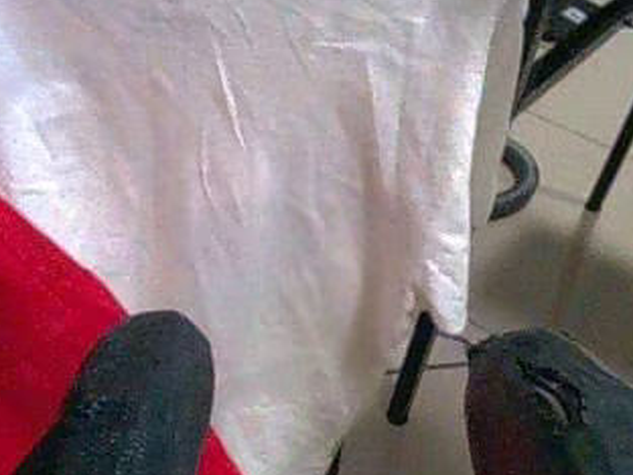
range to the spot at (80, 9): 375 mm
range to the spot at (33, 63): 386 mm
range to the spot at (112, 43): 389 mm
